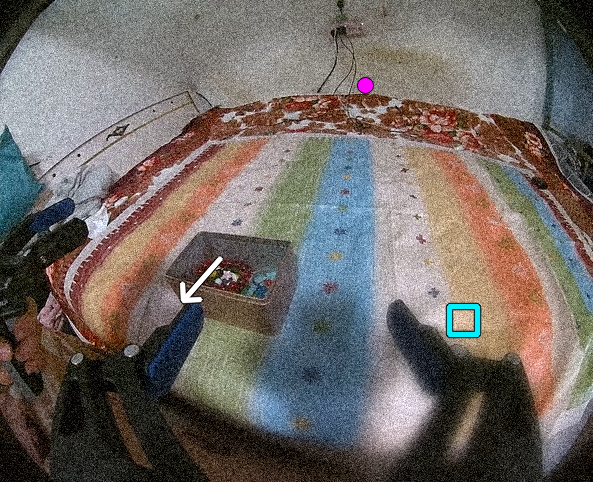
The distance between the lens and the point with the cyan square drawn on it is 217 millimeters.
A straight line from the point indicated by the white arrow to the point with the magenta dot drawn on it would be 1166 millimeters long.
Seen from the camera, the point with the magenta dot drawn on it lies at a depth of 901 millimeters.
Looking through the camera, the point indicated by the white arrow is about 262 millimeters away.
